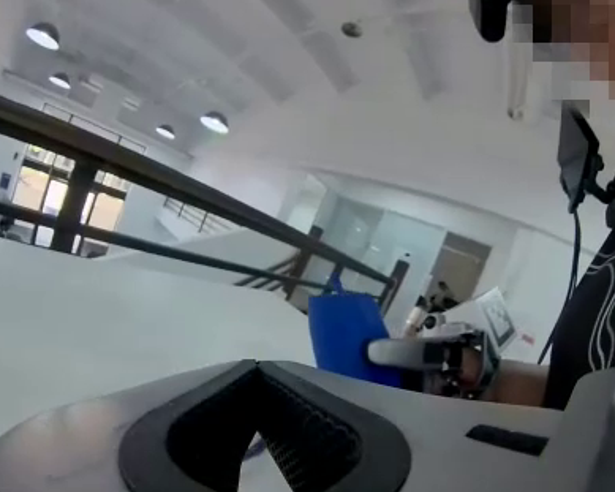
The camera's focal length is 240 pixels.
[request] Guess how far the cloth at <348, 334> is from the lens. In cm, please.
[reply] ~22.4cm
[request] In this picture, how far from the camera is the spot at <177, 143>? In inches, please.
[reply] ~247.7in
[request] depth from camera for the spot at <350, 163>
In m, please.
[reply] ~3.756m
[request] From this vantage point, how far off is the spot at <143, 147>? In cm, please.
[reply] ~579.7cm
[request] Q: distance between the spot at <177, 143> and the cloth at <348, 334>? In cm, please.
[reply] ~795.0cm
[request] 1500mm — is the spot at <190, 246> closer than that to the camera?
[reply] No
